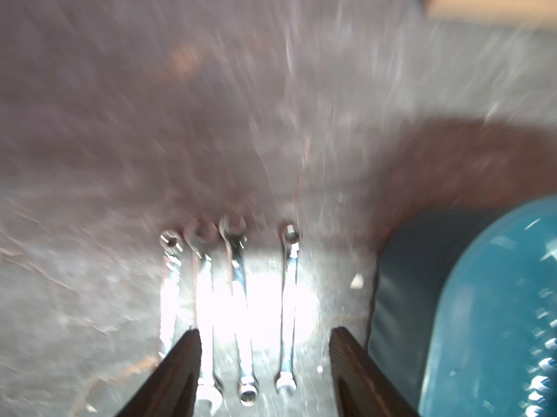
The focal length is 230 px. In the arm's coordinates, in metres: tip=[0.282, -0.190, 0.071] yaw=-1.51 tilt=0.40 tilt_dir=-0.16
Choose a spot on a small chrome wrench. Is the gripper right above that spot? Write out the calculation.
Small chrome wrench: at (285, 381)
Going straight down, the gripper lands at: (258, 279)
Gap right in the picture ≈ 0.019 m
Gap up in the picture ≈ -0.071 m
Picture right, in the arm's axes = (cos(yaw), sin(yaw)) = (cos(-1.51), sin(-1.51)) = (0.061, -0.998)
Picture up, in the arm's axes = (-sin(yaw), cos(yaw)) = (0.998, 0.061)
Move = gap right · picture right + gap up · picture up = 0.019 · (0.061, -0.998) + (-0.071) · (0.998, 0.061) = (-0.070, -0.023) m
Goal = tip + move = (0.282, -0.190) + (-0.070, -0.023) = (0.212, -0.213) m
Length of the move = √((-0.070)² + (-0.023)²) = 0.074 m
Lined up (within 0.02 m)? 0.074 ≥ 0.02, so no
